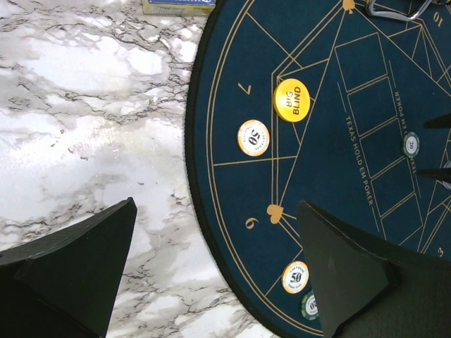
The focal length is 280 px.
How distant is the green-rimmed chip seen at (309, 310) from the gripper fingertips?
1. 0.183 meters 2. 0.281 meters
2
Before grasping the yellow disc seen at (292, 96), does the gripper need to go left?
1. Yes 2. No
2
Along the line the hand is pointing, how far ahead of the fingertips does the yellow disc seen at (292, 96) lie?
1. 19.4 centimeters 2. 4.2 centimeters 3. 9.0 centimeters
1
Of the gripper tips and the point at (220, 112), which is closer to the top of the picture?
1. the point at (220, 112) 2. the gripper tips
1
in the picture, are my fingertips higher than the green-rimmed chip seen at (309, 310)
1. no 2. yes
2
